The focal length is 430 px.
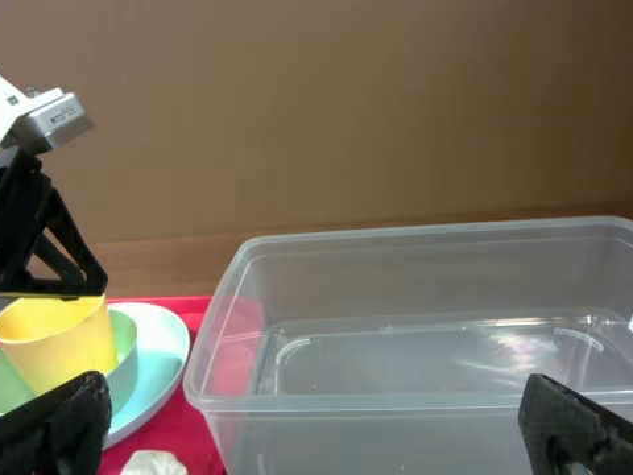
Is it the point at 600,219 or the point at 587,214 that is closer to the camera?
the point at 600,219

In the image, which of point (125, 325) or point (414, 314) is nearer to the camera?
point (125, 325)

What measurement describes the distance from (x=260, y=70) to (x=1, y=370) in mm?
411

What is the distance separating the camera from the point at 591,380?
310 mm

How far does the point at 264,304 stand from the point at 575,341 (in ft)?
0.848

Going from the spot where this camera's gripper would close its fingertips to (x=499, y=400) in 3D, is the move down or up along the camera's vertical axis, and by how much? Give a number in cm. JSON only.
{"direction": "down", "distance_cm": 3.9}

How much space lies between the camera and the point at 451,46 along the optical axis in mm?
517

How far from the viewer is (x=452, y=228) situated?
0.345 meters

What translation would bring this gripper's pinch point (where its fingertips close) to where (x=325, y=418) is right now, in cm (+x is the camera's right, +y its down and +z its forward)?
(0.4, 5.0, 10.5)

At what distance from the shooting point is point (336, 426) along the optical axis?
0.686 ft

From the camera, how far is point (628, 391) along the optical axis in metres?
0.187

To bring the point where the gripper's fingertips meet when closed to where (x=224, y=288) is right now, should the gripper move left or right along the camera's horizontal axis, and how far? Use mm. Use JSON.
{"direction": "left", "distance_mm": 63}

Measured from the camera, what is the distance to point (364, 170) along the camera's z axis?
0.589 meters

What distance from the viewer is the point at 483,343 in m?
0.357

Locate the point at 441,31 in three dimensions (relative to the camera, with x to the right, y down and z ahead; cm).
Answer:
(14.9, -24.7, 51.0)

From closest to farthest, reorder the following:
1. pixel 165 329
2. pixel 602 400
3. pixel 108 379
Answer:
pixel 602 400 < pixel 108 379 < pixel 165 329

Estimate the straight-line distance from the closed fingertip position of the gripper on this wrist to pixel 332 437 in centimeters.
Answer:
13.6

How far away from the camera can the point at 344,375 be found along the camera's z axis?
345mm

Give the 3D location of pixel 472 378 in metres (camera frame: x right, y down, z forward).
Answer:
(0.119, 0.107, 0.326)

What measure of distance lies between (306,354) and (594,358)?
0.227 m

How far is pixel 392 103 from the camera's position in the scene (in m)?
0.548

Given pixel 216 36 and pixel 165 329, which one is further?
pixel 216 36

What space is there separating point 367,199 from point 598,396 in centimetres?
44.0

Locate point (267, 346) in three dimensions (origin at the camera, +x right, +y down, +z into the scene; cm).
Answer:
(-4.3, 9.5, 37.3)

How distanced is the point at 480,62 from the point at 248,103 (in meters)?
0.294

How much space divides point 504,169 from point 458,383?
361 millimetres

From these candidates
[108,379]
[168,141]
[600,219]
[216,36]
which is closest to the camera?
[108,379]
